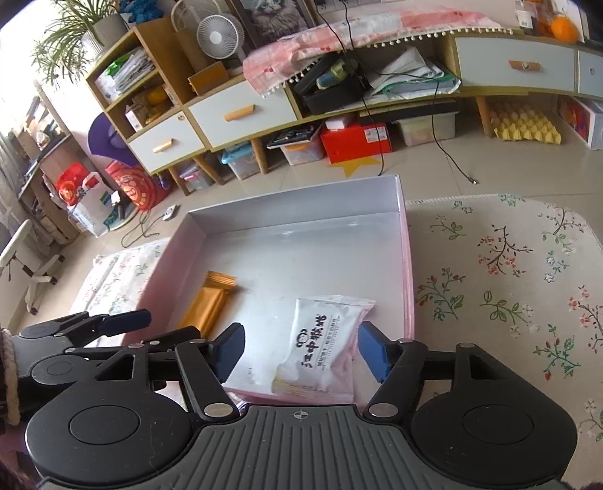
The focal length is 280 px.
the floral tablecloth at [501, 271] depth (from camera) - 19.0 centimeters.
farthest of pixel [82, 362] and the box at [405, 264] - The box at [405, 264].
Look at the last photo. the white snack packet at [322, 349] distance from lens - 18.9 centimeters.
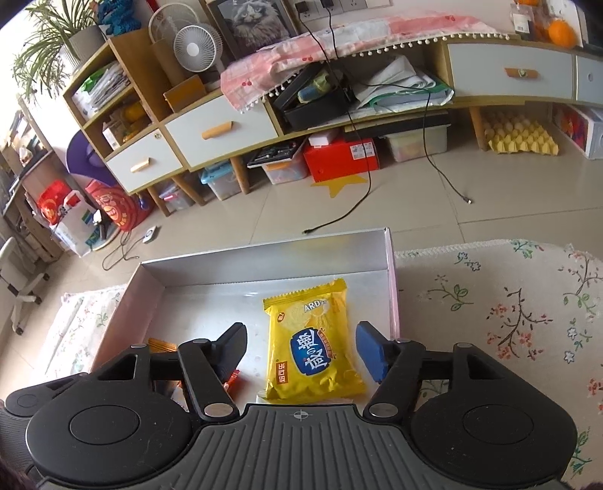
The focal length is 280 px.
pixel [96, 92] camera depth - 68.9 centimeters.
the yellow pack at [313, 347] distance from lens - 16.8 centimeters.
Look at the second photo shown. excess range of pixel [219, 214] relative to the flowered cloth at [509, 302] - 87.8 centimeters.
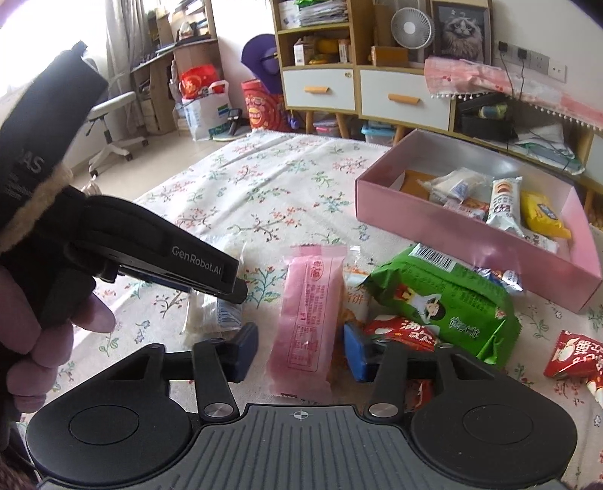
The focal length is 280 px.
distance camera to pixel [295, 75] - 106.8 centimeters.
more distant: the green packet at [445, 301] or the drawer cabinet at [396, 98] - The drawer cabinet.
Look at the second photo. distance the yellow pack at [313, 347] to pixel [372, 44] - 75.4 centimeters.
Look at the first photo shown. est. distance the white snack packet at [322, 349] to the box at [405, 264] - 8.3 centimeters.
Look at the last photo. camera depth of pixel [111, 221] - 8.6 centimeters.
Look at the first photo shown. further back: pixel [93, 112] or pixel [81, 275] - Pixel [81, 275].
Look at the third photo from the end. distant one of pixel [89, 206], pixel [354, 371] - Pixel [89, 206].
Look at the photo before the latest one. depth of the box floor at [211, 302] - 25.8 centimeters.
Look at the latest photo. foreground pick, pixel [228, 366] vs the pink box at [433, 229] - Pixel [228, 366].
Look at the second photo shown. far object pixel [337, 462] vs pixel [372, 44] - Pixel [372, 44].
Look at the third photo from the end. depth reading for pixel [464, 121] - 84.9 centimeters.
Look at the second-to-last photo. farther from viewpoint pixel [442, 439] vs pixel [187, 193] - Pixel [187, 193].
